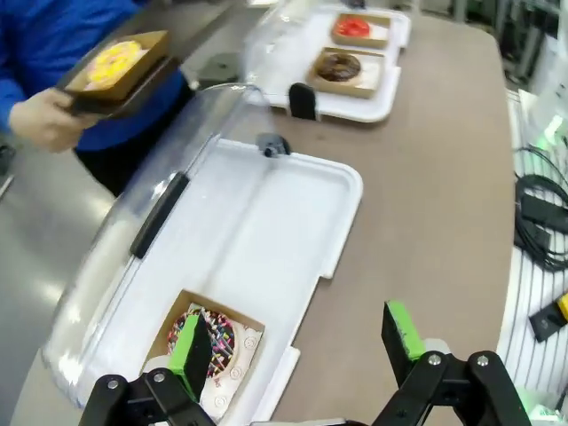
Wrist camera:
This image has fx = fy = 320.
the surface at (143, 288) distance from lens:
45.9 cm.
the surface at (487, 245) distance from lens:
40.9 cm.
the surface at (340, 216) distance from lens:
45.0 cm.
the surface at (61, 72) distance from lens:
43.5 cm.
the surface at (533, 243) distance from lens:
51.2 cm.
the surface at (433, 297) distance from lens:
38.9 cm.
